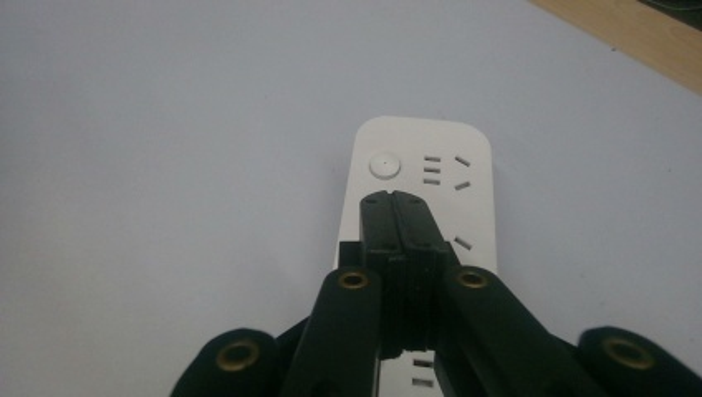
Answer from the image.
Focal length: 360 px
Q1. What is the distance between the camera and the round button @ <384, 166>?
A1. 17.1 centimetres

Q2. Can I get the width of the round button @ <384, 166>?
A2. 1.4 centimetres

